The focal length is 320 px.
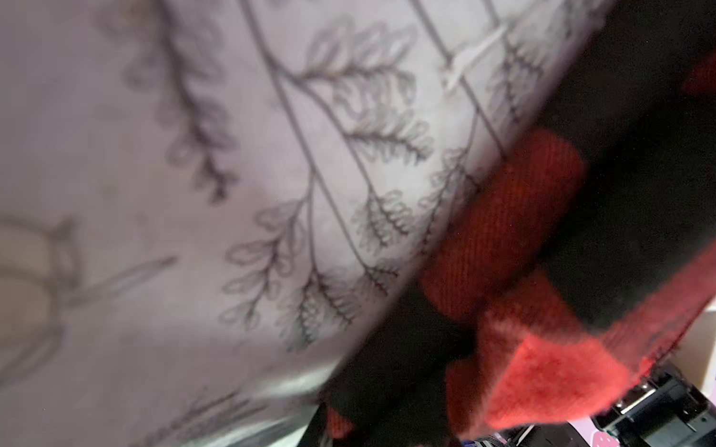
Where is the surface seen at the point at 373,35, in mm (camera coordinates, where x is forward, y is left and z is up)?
(34, -2, 18)

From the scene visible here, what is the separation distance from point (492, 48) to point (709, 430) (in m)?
0.301

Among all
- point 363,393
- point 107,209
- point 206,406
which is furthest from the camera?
point 363,393

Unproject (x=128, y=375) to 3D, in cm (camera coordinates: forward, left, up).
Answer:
(4.1, 2.8, -1.8)

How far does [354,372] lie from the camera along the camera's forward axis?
7.9 cm

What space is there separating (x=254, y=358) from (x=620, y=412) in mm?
273

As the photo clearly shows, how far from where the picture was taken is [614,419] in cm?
21.0

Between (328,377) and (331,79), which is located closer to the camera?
(331,79)

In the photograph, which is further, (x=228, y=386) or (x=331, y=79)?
(x=228, y=386)

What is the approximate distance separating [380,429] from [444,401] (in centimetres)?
1.9

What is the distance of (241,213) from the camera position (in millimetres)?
37

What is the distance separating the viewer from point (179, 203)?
0.106 ft

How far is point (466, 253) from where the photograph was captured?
2.48 inches

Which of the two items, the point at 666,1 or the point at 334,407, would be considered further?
the point at 334,407

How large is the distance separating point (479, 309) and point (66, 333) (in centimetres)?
6.2

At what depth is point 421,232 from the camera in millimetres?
64

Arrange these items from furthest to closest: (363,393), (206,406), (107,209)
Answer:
(363,393), (206,406), (107,209)

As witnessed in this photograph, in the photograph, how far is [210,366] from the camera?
5.0 centimetres

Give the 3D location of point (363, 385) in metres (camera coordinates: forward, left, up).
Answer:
(0.077, -0.002, -0.037)

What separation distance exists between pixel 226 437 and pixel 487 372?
0.179 feet

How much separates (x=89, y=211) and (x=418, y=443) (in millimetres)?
74

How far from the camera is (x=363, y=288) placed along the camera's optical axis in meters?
0.064

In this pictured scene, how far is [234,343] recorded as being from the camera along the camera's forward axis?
0.050 meters
